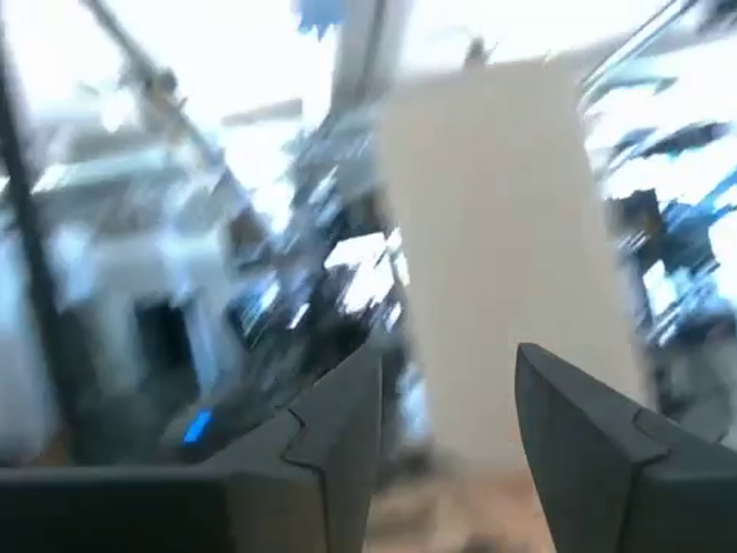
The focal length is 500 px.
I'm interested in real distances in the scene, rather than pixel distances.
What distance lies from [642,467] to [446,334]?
0.855ft

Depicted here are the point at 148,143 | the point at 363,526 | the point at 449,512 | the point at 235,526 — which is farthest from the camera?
the point at 148,143

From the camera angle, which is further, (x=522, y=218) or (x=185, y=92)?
(x=185, y=92)

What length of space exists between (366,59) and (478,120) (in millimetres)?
3287

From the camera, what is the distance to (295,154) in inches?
149.14

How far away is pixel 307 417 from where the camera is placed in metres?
0.07

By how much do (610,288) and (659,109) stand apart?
4.17 m

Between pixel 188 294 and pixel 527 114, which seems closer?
pixel 527 114

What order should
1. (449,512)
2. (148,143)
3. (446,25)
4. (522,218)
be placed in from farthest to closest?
(148,143)
(446,25)
(449,512)
(522,218)

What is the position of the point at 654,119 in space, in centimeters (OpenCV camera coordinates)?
(223.4, -122.9, 368.0)

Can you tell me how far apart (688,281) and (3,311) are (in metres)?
4.68

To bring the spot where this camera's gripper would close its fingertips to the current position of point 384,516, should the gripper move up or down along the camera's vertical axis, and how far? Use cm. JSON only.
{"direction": "down", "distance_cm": 30.2}

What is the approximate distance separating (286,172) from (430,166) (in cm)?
359.7

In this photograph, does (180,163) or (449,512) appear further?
(180,163)

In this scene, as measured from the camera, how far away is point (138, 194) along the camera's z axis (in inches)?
142.59

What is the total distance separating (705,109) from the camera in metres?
3.53

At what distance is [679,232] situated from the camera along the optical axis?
3.69m

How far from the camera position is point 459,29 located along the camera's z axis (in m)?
3.22

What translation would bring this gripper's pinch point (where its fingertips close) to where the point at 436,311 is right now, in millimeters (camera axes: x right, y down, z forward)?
(26, 4, 213)

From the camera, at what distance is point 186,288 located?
12.064 feet

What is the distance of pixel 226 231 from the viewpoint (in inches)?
148.18

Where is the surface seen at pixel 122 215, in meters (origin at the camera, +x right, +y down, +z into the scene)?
(-1.719, -0.426, 3.593)

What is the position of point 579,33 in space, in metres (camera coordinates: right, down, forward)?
(1.441, -1.662, 3.257)

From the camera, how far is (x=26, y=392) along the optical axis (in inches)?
120.40

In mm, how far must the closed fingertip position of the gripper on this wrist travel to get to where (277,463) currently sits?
58

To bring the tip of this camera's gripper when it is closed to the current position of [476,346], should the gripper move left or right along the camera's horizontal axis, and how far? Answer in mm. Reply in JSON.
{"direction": "right", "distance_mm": 50}

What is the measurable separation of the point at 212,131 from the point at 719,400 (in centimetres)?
348.7
